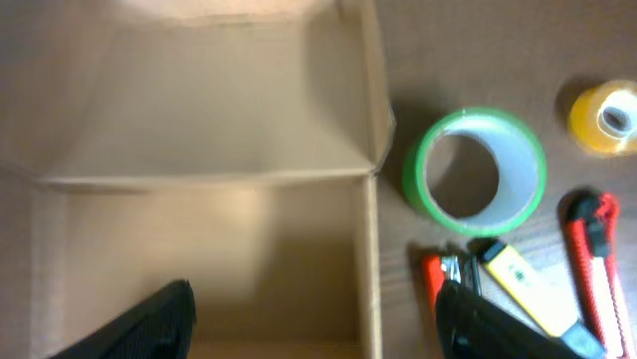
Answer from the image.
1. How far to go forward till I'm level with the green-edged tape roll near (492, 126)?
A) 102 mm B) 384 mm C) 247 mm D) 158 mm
D
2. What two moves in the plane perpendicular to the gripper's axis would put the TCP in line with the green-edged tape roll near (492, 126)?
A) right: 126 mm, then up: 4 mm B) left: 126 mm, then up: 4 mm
A
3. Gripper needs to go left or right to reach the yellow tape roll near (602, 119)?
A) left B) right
B
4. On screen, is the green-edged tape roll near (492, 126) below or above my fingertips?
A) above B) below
A
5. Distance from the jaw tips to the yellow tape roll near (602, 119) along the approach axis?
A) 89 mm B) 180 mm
B
